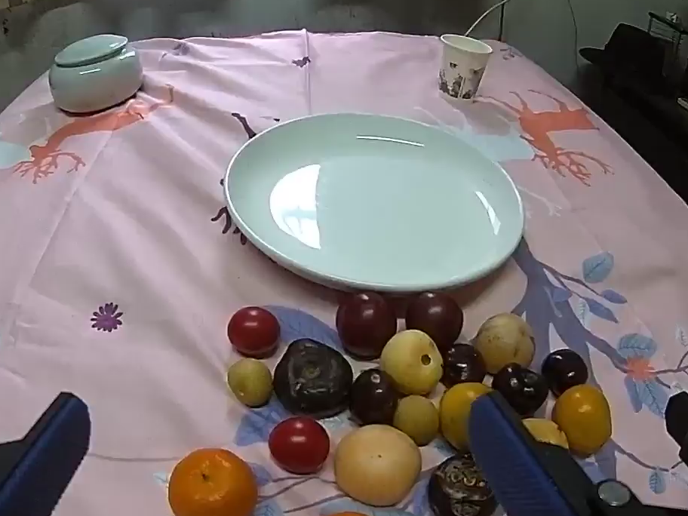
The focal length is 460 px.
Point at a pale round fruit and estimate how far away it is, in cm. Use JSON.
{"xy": [379, 462], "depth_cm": 21.2}
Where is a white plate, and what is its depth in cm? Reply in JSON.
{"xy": [354, 200], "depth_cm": 40.7}
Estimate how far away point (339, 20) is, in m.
1.175
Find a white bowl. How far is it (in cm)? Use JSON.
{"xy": [98, 71], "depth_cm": 55.5}
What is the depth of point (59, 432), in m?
0.091
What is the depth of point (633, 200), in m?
0.395
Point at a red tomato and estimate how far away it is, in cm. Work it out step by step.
Pixel: (299, 445)
Edges: (268, 445), (330, 445)
Size in pixels = 330 - 268 = 62 px
Physical size: about 3.2 cm
Depth = focal length * physical size / size in pixels = 460 * 3.2 / 62 = 23.7 cm
